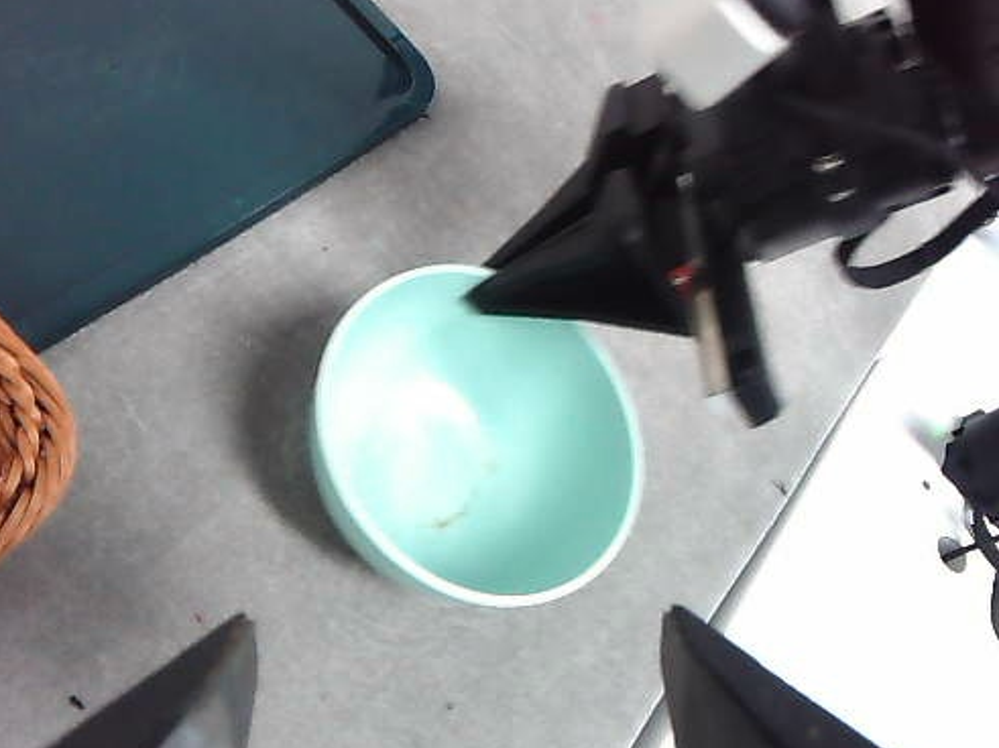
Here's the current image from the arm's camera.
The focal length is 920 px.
forward gripper travel left to the bowl near x=479, y=446 (inches)	9.3
fingertip distance (the flat dark tray near x=104, y=92) (inches)	12.8
the bowl near x=479, y=446 L-R distance from jaws (inches)	right by 0.2
